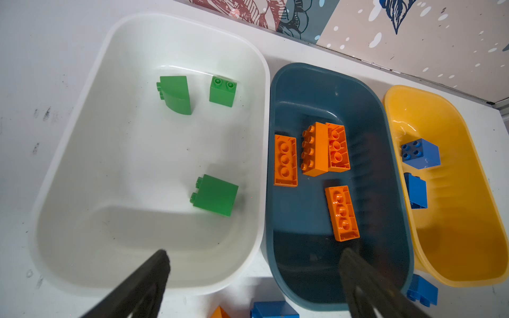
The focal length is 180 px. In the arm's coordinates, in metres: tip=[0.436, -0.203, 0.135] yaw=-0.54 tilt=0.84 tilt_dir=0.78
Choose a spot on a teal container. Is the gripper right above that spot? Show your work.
Teal container: pixel (372, 124)
Spot straight below the gripper: (223, 239)
Error right in the picture ≈ 0.194 m
Error up in the picture ≈ 0.138 m
Picture right, in the arm's axes = (cos(yaw), sin(yaw)) = (cos(-0.54), sin(-0.54)) = (0.858, -0.514)
Picture up, in the arm's axes = (-sin(yaw), cos(yaw)) = (0.514, 0.858)
Move = error right × picture right + error up × picture up = 0.194 × (0.858, -0.514) + 0.138 × (0.514, 0.858) = (0.237, 0.019) m
New position = tip + move = (0.436, -0.203) + (0.237, 0.019) = (0.673, -0.184) m
Length of the move = √(0.237² + 0.019²) = 0.238 m
Lined up (within 0.02 m)? 0.238 ≥ 0.02, so no
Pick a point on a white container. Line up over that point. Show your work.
White container: pixel (124, 165)
Spot straight below the gripper: (223, 239)
Error right in the picture ≈ -0.112 m
Error up in the picture ≈ 0.073 m
Picture right, in the arm's axes = (cos(yaw), sin(yaw)) = (cos(-0.54), sin(-0.54)) = (0.858, -0.514)
Picture up, in the arm's axes = (-sin(yaw), cos(yaw)) = (0.514, 0.858)
Move = error right × picture right + error up × picture up = -0.112 × (0.858, -0.514) + 0.073 × (0.514, 0.858) = (-0.059, 0.120) m
New position = tip + move = (0.436, -0.203) + (-0.059, 0.120) = (0.377, -0.083) m
Length of the move = √((-0.059)² + 0.120²) = 0.134 m
Lined up already (within 0.02 m)? 0.134 ≥ 0.02, so no
